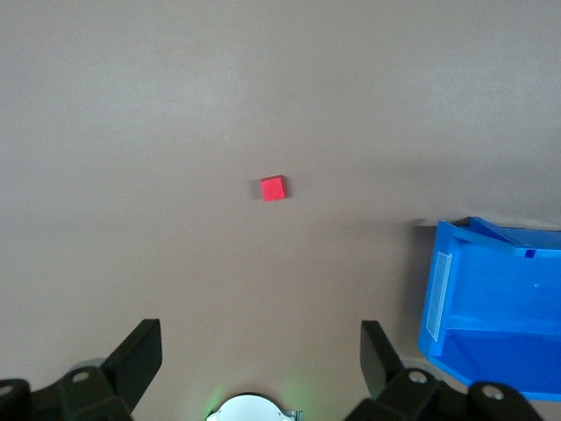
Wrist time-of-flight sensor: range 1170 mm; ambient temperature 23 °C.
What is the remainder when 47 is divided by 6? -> The remainder is 5.
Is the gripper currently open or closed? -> It is open.
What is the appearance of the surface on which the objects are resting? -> The objects rest on a plain, smooth, greyish-beige surface.
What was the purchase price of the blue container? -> The purchase price of the blue container cannot be determined from the photo.
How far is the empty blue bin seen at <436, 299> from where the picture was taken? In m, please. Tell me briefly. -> Around 0.558m.
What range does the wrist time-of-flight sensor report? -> 1170 mm
